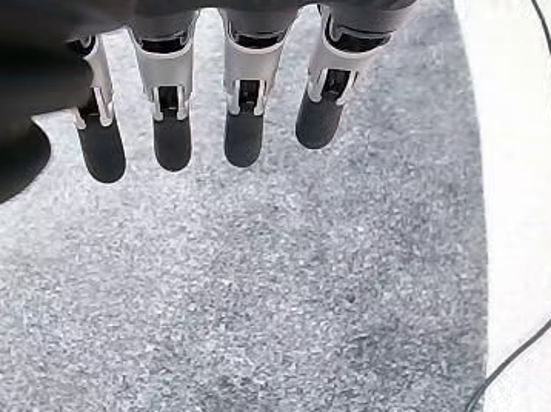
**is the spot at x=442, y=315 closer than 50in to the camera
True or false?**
true

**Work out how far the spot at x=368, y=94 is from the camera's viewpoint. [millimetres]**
748mm

